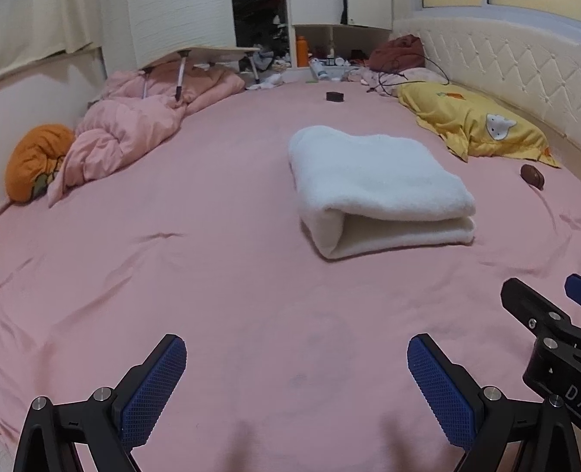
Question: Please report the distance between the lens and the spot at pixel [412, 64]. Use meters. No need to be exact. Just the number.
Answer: 1.04

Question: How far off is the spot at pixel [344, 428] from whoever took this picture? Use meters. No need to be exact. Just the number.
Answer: 0.16

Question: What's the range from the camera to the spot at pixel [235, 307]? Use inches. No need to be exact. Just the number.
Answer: 10

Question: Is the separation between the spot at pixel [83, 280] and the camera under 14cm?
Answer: No

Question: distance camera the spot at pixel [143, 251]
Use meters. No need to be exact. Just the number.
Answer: 0.34

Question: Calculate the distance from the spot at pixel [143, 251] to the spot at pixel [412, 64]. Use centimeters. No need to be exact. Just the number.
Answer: 139

